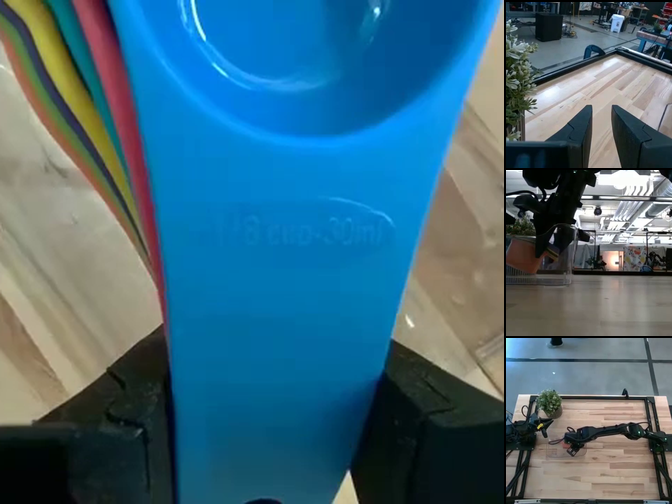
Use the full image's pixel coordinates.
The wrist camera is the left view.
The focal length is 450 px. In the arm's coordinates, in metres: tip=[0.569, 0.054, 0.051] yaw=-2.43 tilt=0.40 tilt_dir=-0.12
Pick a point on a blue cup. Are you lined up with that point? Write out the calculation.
Blue cup: at (297, 209)
Going straight down, the gripper lands at: (258, 330)
Gap right in the picture ~ 0.014 m
Gap up in the picture ~ 0.028 m
Picture right, in the arm's axes = (cos(yaw), sin(yaw)) = (cos(-2.43), sin(-2.43)) = (-0.757, -0.653)
Picture up, in the arm's axes = (-sin(yaw), cos(yaw)) = (0.653, -0.757)
Move = gap right * picture right + gap up * picture up = 0.014 * (-0.757, -0.653) + 0.028 * (0.653, -0.757) = (0.008, -0.030) m
Goal = tip + move = (0.569, 0.054) + (0.008, -0.030) = (0.577, 0.024) m
Length of the move = sqrt(0.008**2 + (-0.030)**2) = 0.031 m
Lined up (within 0.02 m)? 0.031 >= 0.02, so no
